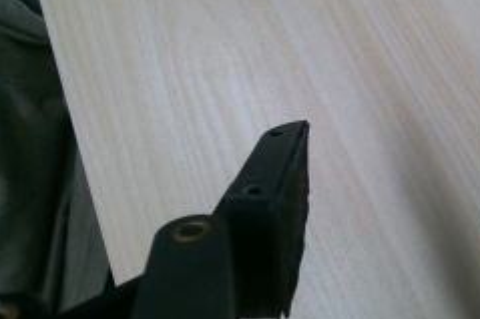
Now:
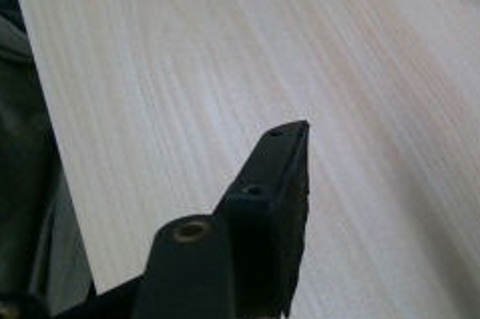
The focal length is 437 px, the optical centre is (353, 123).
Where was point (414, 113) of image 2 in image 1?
[468, 139]
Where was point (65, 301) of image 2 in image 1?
[81, 293]
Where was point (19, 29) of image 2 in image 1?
[31, 9]
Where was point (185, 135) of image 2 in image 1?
[215, 147]
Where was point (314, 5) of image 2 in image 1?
[358, 10]
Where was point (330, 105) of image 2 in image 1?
[374, 124]
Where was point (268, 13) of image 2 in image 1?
[306, 16]
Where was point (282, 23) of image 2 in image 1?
[322, 29]
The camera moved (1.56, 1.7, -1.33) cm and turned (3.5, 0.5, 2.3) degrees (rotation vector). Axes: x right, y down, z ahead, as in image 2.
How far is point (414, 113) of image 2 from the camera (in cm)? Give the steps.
Match in image 1: (468, 139)
Lens distortion: small
With the camera's turn undone = (468, 139) rotated by (-3.5, -0.5, -2.3) degrees = (465, 161)
Disparity in x = 465 - 414 = 51 px
Pixels from centre = 465 - 353 = 112 px
Depth = (focal length * move right - pixels from centre * move ahead) / disparity = (437 * 1.56 - 112 * (-1.33)) / 51 = (681.72 - (-148.96)) / 51 = 830.68 / 51 = 16.3 cm
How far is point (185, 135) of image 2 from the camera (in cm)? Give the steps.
Match in image 1: (215, 147)
Lens distortion: small
With the camera's turn undone = (215, 147) rotated by (-3.5, -0.5, -2.3) degrees = (212, 180)
Disparity in y = 180 - 135 = 45 px
Pixels from centre = 180 - 123 = 57 px
Depth = (focal length * move down - pixels from centre * move ahead) / disparity = (437 * 1.7 - 57 * (-1.33)) / 45 = (742.9 - (-75.81)) / 45 = 818.71 / 45 = 18.2 cm
